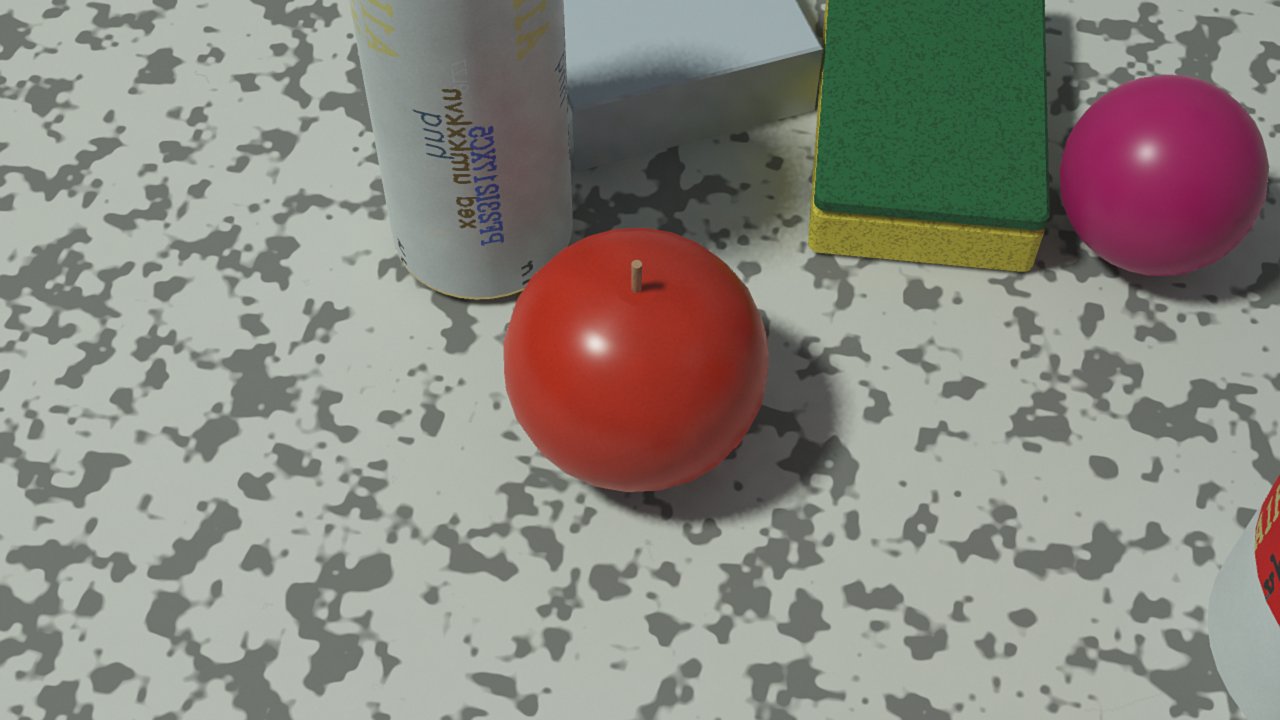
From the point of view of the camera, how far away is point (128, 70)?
21.52 inches

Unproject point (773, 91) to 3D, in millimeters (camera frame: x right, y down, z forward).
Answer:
(41, -82, 524)

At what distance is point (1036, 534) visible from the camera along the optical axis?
45.8 centimetres

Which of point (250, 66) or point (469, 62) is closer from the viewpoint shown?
point (469, 62)

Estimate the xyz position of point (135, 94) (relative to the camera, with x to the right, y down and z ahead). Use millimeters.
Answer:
(-158, -83, 541)

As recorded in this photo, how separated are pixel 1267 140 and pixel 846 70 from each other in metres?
0.136

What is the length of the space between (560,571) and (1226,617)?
0.168 metres

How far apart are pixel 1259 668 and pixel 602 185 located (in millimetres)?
231

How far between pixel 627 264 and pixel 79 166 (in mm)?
197

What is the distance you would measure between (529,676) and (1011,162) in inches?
7.88

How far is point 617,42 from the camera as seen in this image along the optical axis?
51.5 cm

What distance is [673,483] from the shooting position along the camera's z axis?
1.444 ft

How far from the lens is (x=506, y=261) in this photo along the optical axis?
48.1 centimetres

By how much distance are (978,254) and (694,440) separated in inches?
4.83

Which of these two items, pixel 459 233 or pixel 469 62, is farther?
pixel 459 233

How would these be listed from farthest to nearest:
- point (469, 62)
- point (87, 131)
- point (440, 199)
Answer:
point (87, 131) > point (440, 199) > point (469, 62)

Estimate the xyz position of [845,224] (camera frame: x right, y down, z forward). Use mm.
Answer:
(59, -39, 494)

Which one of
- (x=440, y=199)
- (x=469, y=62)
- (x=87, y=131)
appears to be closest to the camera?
(x=469, y=62)

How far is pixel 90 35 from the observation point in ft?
1.821

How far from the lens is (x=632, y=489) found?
0.440m

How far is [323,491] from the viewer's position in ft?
1.521

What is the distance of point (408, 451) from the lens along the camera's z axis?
0.471 meters

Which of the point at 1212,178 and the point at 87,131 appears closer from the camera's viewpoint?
the point at 1212,178
